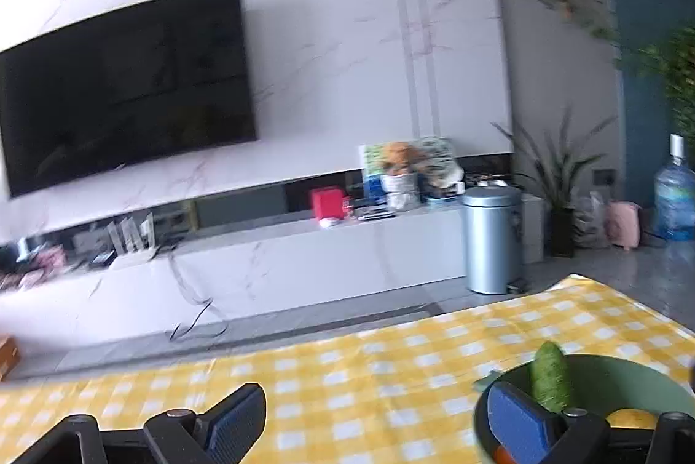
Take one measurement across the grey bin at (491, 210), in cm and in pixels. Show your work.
True size ≈ 23.3 cm
Edge pixels: (463, 240), (522, 239)
Apparent size = √((522 - 463)² + (240 - 239)²) = 59 px
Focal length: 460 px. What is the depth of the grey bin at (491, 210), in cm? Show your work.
Distance = focal length × true size / apparent size = 460 × 23.3 / 59 = 181.7 cm
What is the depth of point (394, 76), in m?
1.914
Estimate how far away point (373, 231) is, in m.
1.857
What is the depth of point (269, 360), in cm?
63.5
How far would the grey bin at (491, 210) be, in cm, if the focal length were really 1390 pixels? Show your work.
Distance = focal length × true size / apparent size = 1390 × 23.3 / 59 = 548.9 cm
